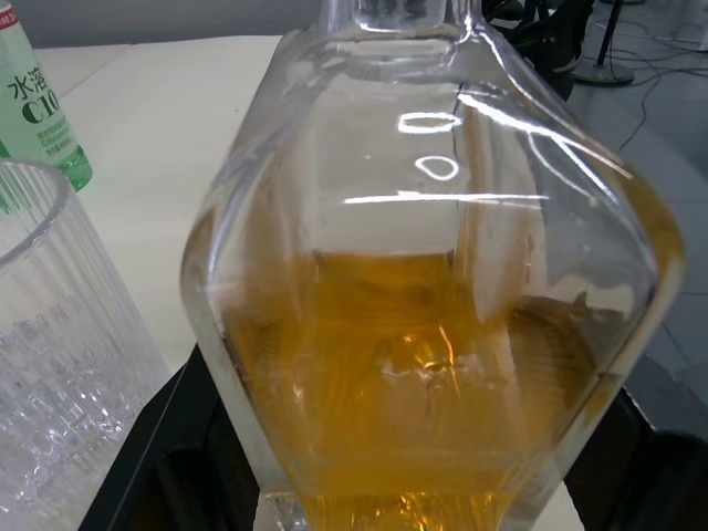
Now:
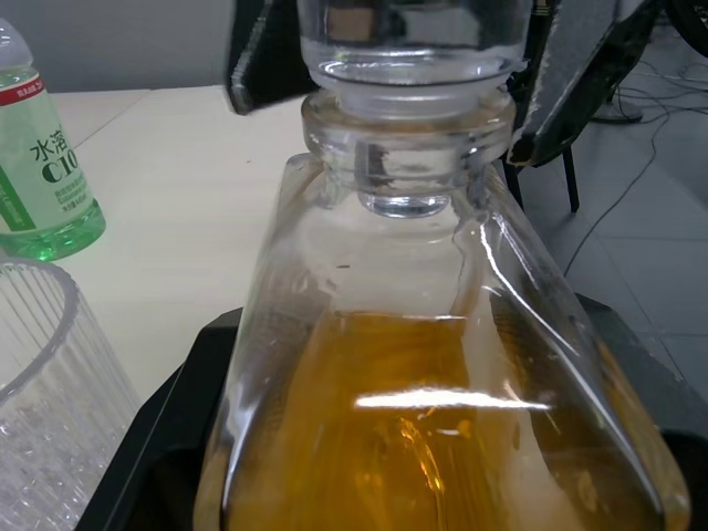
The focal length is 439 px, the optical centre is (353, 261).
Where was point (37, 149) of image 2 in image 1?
[15, 86]
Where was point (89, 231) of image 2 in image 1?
[73, 179]
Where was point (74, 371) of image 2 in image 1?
[70, 255]
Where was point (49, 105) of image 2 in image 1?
[25, 40]
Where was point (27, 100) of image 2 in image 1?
[1, 31]
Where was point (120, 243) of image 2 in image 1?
[108, 189]
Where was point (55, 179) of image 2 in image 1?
[37, 120]
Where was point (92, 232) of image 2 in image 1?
[77, 181]
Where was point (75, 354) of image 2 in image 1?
[71, 238]
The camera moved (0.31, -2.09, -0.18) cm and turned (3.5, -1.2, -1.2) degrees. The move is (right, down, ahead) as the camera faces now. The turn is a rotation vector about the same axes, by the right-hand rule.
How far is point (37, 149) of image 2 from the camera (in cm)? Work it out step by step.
Same point in image 1: (15, 86)
Lens distortion: small
Corrected for the turn = (15, 86) rotated by (-3.5, 1.2, 1.2) degrees = (40, 112)
Parallax in y = 112 - 149 = -37 px
Pixels from centre = 112 - 261 = -149 px
Depth = (focal length × move down - pixels from centre × move ahead) / parallax = (439 × (-2.09) - (-149) × (-0.18)) / (-37) = (-917.51 - 26.82) / (-37) = -944.33 / (-37) = 25.5 cm
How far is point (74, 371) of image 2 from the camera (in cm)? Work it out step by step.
Same point in image 1: (70, 255)
Lens distortion: small
Corrected for the turn = (70, 255) rotated by (-3.5, 1.2, 1.2) degrees = (83, 276)
Parallax in y = 276 - 371 = -95 px
Pixels from centre = 276 - 261 = 15 px
Depth = (focal length × move down - pixels from centre × move ahead) / parallax = (439 × (-2.09) - 15 × (-0.18)) / (-95) = (-917.51 - (-2.7)) / (-95) = -914.81 / (-95) = 9.6 cm
